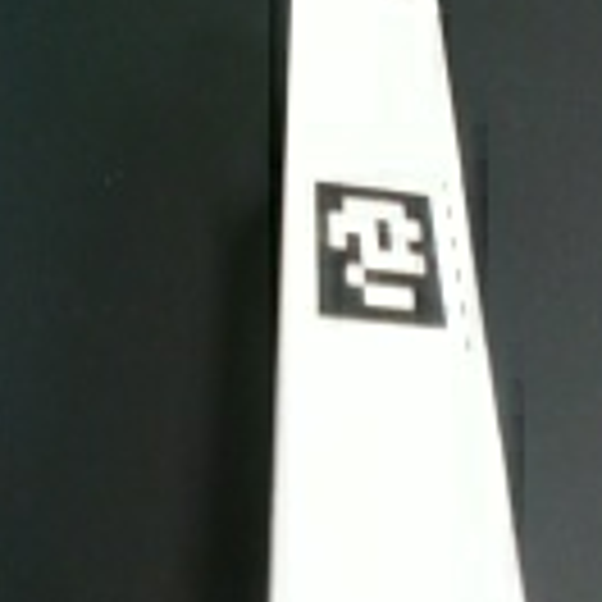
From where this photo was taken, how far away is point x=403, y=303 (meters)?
About 0.11 meters
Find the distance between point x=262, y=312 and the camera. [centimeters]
About 15 centimeters
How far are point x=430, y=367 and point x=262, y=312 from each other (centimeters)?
About 6 centimeters
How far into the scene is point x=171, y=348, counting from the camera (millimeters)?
About 145 millimeters
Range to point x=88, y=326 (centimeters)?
About 15 centimeters
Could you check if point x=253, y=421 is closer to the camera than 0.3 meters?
Yes
